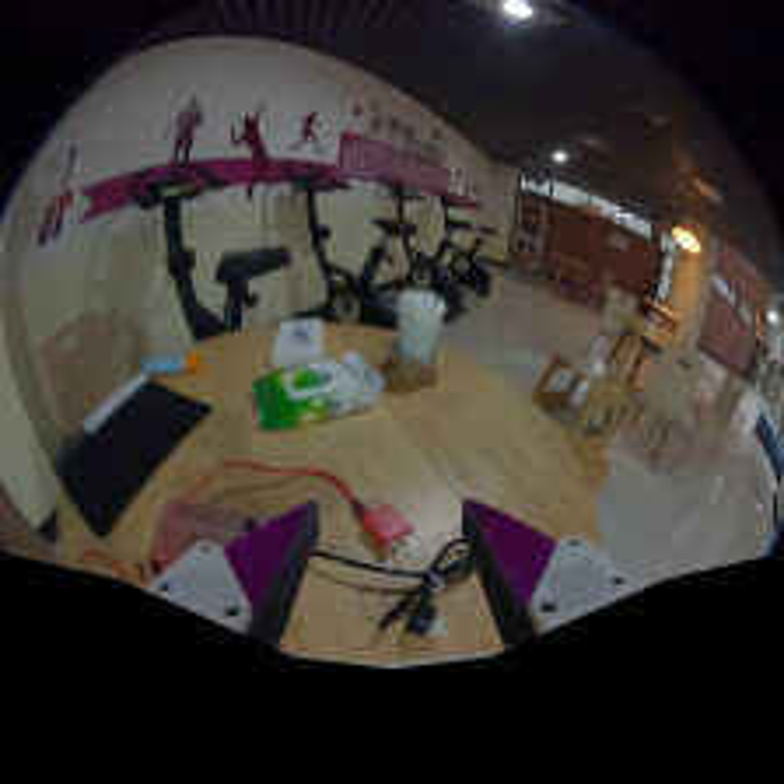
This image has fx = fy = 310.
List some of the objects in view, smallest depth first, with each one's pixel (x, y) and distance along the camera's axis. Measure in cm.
1. black cable: [442, 568]; 27.1 cm
2. red power adapter: [383, 523]; 31.0 cm
3. green wet wipes pack: [316, 390]; 46.9 cm
4. orange and blue tube: [166, 365]; 51.9 cm
5. clear plastic cup: [421, 313]; 53.0 cm
6. white box: [299, 341]; 62.9 cm
7. wooden chair: [607, 390]; 138.6 cm
8. wooden chair: [617, 302]; 229.2 cm

